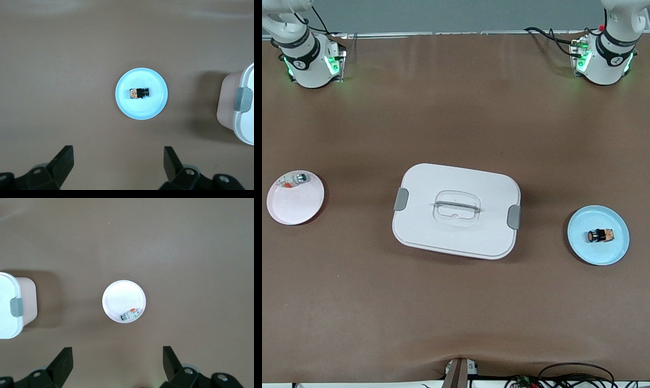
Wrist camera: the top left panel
In the wrist camera image, the vertical offset of the orange switch located at (139,93) from the gripper's pointing line is 39 mm up.
To be in line with the blue plate located at (139,110), the fingertips should slide 49 mm right.
Distance from the claw tips to the white box located at (244,126) is estimated at 407 mm.
Measured sideways from the fingers, the position of the orange switch located at (139,93) is 47 mm right.
From where the picture was taken, the orange switch located at (139,93) is about 533 mm away.
